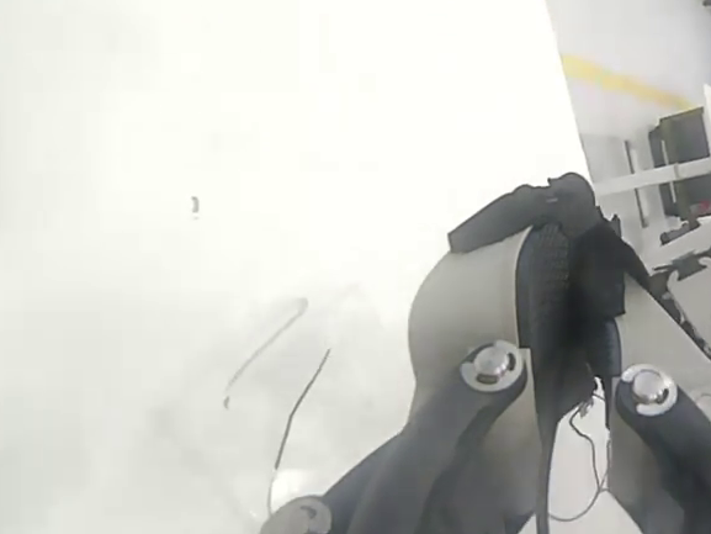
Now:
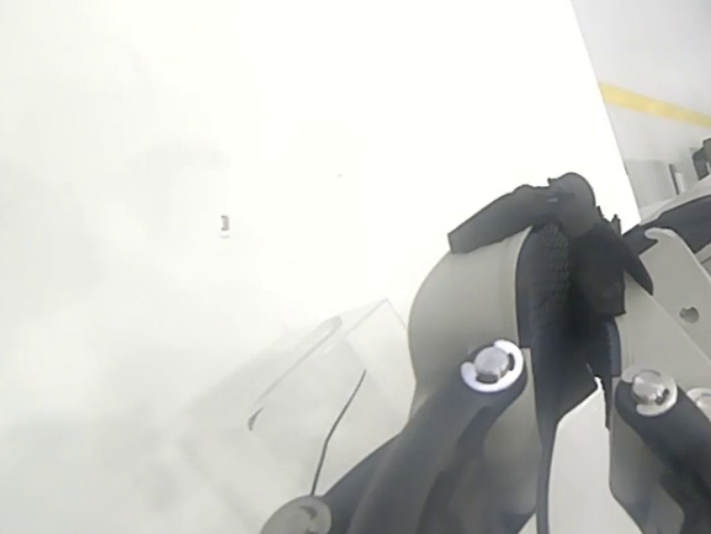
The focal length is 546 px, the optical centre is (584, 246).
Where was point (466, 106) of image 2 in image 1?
[432, 88]
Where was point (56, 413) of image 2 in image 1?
[30, 390]
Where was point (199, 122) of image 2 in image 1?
[168, 102]
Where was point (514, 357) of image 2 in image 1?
moved
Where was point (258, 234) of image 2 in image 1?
[226, 216]
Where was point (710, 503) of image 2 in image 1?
on the gripper
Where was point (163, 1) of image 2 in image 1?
out of view
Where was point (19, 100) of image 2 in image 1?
out of view
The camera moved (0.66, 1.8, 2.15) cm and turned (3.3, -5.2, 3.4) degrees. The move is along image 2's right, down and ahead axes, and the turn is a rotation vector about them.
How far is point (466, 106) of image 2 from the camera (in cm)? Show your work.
Match in image 1: (432, 88)
Lens distortion: small
Without the rotation = (432, 88) rotated by (-3.3, 5.2, -3.4) degrees = (478, 132)
Parallax in y = 132 - 106 = 26 px
Pixels from centre = 132 - 246 = -114 px
Depth = (focal length * move down - pixels from centre * move ahead) / parallax = (546 * 1.8 - (-114) * 2.15) / 26 = (982.8 - (-245.1)) / 26 = 1227.9 / 26 = 47.2 cm
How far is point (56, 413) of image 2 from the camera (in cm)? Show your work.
Match in image 1: (30, 390)
Lens distortion: small
Without the rotation = (30, 390) rotated by (-3.3, 5.2, -3.4) degrees = (123, 440)
Parallax in x = 123 - 56 = 67 px
Pixels from centre = 123 - 584 = -461 px
Depth = (focal length * move right - pixels from centre * move ahead) / parallax = (546 * 0.66 - (-461) * 2.15) / 67 = (360.36 - (-991.15)) / 67 = 1351.51 / 67 = 20.2 cm
